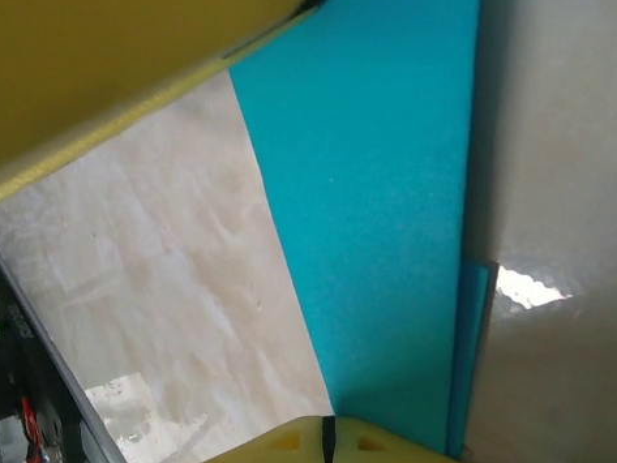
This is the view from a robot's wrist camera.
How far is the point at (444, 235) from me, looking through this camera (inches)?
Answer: Approximately 2.6 in.
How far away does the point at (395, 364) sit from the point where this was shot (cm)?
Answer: Somewhere near 7.8 cm.
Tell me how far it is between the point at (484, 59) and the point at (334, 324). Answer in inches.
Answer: 1.9 in or so.
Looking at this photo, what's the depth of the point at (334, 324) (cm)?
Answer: It's about 8.7 cm away.
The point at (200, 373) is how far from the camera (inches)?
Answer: The point at (200, 373) sits about 5.5 in away.
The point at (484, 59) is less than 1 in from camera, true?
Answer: no
